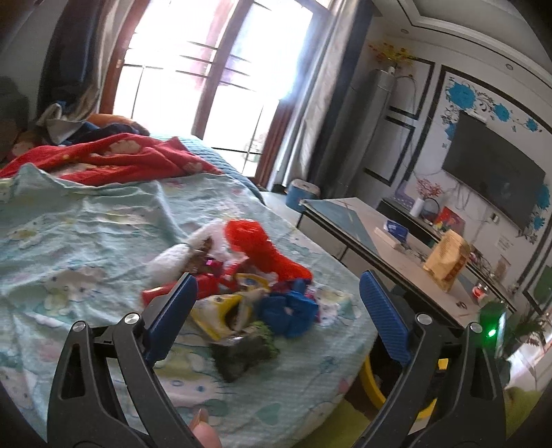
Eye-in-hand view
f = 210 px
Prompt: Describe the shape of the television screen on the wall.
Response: Flat and rectangular

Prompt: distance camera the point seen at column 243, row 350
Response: 17.9 cm

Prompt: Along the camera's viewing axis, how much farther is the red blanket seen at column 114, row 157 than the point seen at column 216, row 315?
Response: 20.0 cm

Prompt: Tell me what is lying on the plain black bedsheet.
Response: The bedsheet isn't plain black; it's pale blue-green with a pattern, and a pile of colourful soft items lies on it.

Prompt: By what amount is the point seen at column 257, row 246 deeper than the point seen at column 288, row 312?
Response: 3.7 cm

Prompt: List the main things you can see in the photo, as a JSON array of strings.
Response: ["bed", "patterned bedsheet", "pile of colourful soft items", "red cloth", "window", "curtains", "television", "desk", "gripper fingers"]

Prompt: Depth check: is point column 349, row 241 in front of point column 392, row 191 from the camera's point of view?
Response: yep

